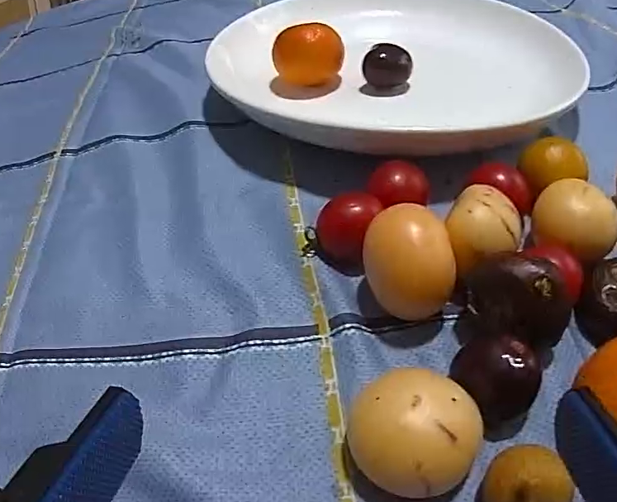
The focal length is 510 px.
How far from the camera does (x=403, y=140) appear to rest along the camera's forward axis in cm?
23.5

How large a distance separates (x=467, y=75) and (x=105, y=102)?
0.273 metres

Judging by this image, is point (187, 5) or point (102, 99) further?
point (187, 5)

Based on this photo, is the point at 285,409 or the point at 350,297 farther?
the point at 350,297

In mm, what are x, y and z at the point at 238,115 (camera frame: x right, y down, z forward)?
(-47, -88, 323)

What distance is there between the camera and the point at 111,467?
0.310 ft

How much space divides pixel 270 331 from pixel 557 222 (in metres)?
0.128

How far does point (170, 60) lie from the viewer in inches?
15.83

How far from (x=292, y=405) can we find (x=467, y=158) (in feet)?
0.560

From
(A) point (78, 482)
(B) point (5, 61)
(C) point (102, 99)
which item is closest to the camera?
(A) point (78, 482)

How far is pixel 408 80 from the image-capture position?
328 mm

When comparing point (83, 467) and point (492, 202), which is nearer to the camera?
point (83, 467)

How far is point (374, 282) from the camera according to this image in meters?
0.190

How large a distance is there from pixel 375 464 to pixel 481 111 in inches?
9.24

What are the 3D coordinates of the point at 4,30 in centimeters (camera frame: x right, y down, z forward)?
(-43.1, -30.5, 57.1)

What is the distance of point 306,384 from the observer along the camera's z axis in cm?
18.6

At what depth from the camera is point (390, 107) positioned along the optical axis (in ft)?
0.997

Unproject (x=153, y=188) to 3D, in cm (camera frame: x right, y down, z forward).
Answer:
(-8.8, -3.5, 27.8)

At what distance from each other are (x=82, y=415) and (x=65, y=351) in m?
0.035

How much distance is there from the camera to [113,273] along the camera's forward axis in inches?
9.25

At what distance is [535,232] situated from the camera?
0.204 metres

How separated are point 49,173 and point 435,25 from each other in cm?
32.1

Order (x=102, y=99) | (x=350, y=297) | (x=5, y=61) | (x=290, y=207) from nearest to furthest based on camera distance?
1. (x=350, y=297)
2. (x=290, y=207)
3. (x=102, y=99)
4. (x=5, y=61)
